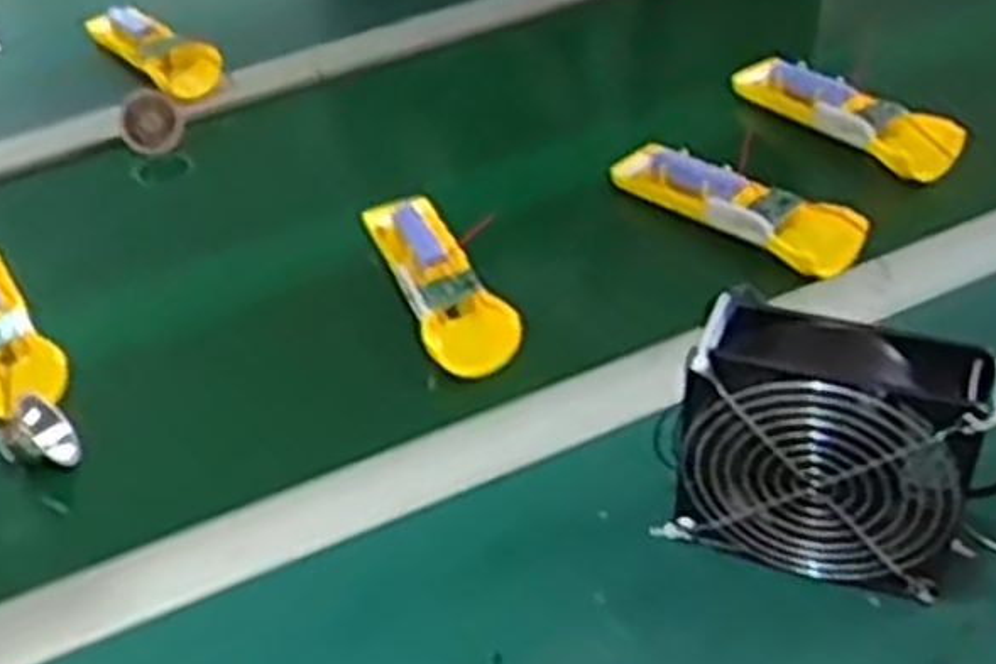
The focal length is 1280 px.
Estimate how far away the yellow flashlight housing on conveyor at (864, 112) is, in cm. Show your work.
Opposite edges: (731, 75), (957, 160)
Real size ≈ 16.3 cm
Size in pixels = √((957 - 731)² + (160 - 75)²) = 241 px
Depth = focal length × real size / size in pixels = 1280 × 16.3 / 241 = 86.6 cm
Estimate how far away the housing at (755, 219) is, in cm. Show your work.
Opposite edges: (611, 166), (861, 254)
Real size ≈ 16.5 cm
Size in pixels = √((861 - 611)² + (254 - 166)²) = 265 px
Depth = focal length × real size / size in pixels = 1280 × 16.5 / 265 = 79.7 cm
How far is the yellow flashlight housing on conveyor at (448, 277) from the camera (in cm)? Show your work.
Opposite edges: (372, 207), (501, 370)
Real size ≈ 12.5 cm
Size in pixels = √((501 - 372)² + (370 - 207)²) = 208 px
Depth = focal length × real size / size in pixels = 1280 × 12.5 / 208 = 76.9 cm
